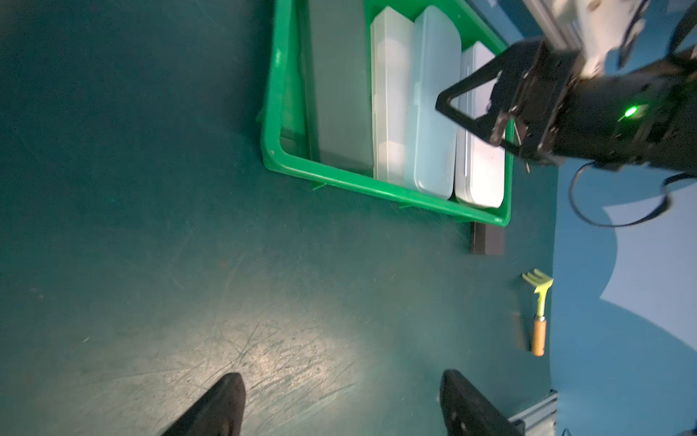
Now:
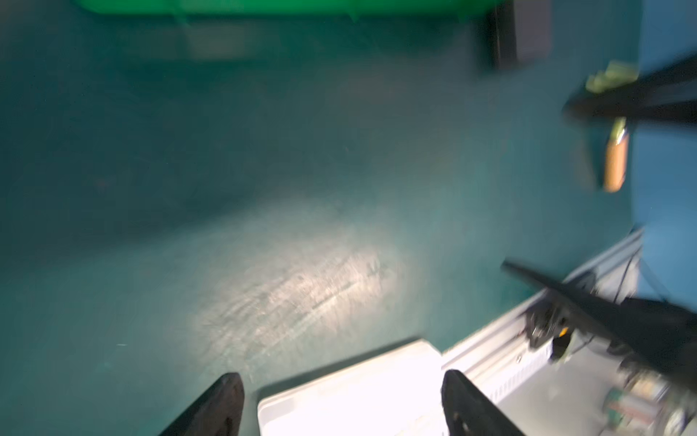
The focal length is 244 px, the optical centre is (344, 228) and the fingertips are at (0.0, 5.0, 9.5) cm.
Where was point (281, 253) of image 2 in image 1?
[312, 344]
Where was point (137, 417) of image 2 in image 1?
out of view
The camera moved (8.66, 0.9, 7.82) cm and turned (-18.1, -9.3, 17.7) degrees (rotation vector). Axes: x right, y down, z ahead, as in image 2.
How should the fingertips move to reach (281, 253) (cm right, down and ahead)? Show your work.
In image 1: (312, 344)
Lens distortion: small
Corrected for the turn = (312, 344) rotated by (18.1, 9.3, -17.7) degrees = (375, 258)
Parallax in x = 375 - 281 = 94 px
Pixels from centre = 375 - 344 = 31 px
Depth = (focal length * move right - pixels from centre * move ahead) / parallax = (244 * 8.66 - 31 * 7.82) / 94 = (2113.04 - 242.42) / 94 = 1870.62 / 94 = 19.9 cm
Right of the camera ≈ -5.2 cm
Down from the camera ≈ 1.9 cm
Offset = (right, down, depth) - fingertips = (-5.2, 1.9, 19.9) - (0.0, 5.0, 9.5) = (-5.2, -3.1, 10.4) cm
Between the fingers? no
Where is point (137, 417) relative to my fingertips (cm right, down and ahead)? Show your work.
In image 1: out of view, so can't triangulate
Depth by eye ≈ 17.5 cm
Right of the camera ≈ -15.0 cm
Down from the camera ≈ 12.7 cm
Offset = (right, down, depth) - fingertips = (-15.0, 12.7, 17.5) - (0.0, 5.0, 9.5) = (-15.0, 7.7, 8.0) cm
Between the fingers? no
